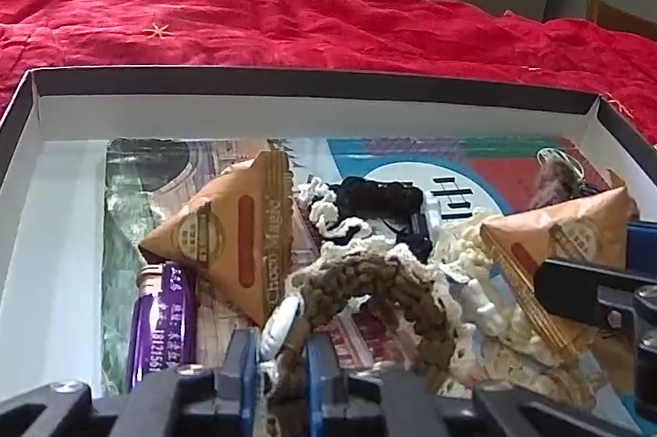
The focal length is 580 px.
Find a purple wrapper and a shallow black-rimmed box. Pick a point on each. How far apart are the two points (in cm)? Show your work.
Purple wrapper: at (163, 316), depth ≈ 17.8 cm
Shallow black-rimmed box: at (12, 323), depth ≈ 18.5 cm
Difference across the image ≈ 5.8 cm
Depth difference = 18.5 − 17.8 = 0.7 cm
Distance = √(difference across the image² + depth difference²) = √(5.8² + 0.7²) = 5.8 cm
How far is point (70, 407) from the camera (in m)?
0.085
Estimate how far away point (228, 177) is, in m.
0.191
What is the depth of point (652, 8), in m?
1.074
